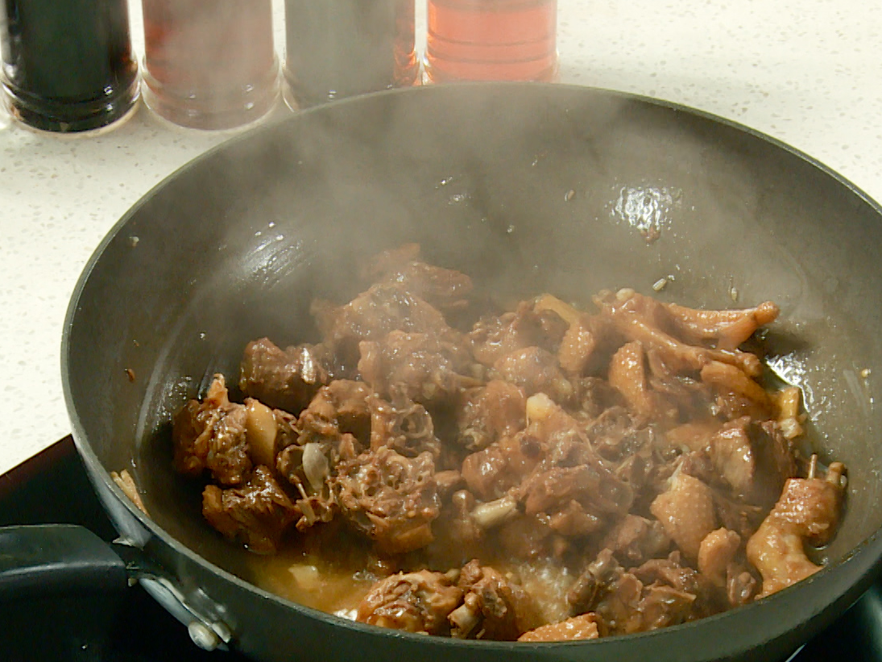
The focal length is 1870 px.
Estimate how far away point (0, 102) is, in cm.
85.1
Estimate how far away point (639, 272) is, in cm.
78.5
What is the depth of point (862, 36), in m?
0.940
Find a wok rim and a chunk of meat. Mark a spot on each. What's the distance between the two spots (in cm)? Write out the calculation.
Wok rim: at (515, 647), depth ≈ 53.4 cm
Chunk of meat: at (660, 333), depth ≈ 74.7 cm
Difference across the image ≈ 11.6 cm
Depth difference = 74.7 - 53.4 = 21.3 cm
Distance = √(difference across the image² + depth difference²) = √(11.6² + 21.3²) = 24.3 cm
